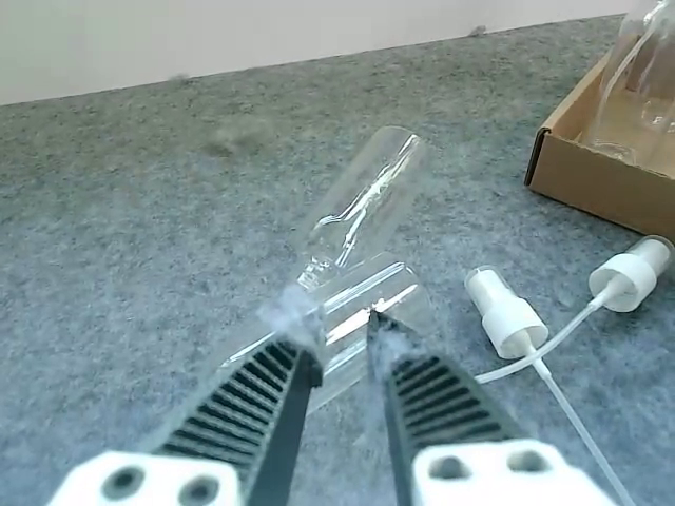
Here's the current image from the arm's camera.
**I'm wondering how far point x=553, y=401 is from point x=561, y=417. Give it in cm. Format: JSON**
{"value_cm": 0.7}

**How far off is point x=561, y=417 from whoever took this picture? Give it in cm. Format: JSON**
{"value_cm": 19.3}

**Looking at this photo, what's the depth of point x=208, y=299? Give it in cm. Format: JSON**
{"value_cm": 24.7}

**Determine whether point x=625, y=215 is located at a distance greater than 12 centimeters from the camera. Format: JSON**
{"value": true}

